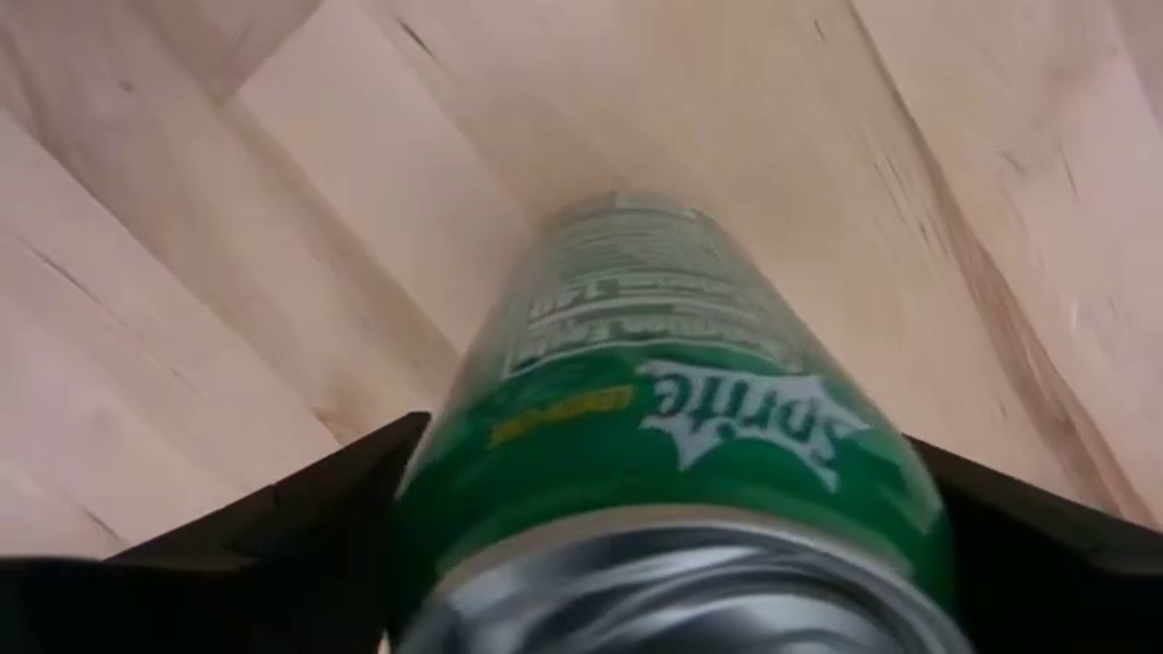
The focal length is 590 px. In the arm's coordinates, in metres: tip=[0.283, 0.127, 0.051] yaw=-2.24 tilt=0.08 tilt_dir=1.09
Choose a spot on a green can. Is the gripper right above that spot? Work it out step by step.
Green can: pixel (575, 442)
Spot straight below the gripper: (633, 324)
Offset right in the image ≈ -0.006 m
Offset up in the image ≈ 0.024 m (measured in the arm's xy plane; from this camera angle, the point appears below the landing spot)
Image right, in the arm's axes = (cos(yaw), sin(yaw)) = (cos(-2.24), sin(-2.24)) = (-0.620, -0.784)
Image up, in the arm's axes = (-sin(yaw), cos(yaw)) = (0.784, -0.620)
Move = offset right × image right + offset up × image up = -0.006 × (-0.620, -0.784) + 0.024 × (0.784, -0.620) = (0.023, -0.010) m
New position = tip + move = (0.283, 0.127) + (0.023, -0.010) = (0.306, 0.117) m
Length of the move = √(0.023² + (-0.010)²) = 0.025 m
Lined up (within 0.02 m)? 0.025 ≥ 0.02, so no
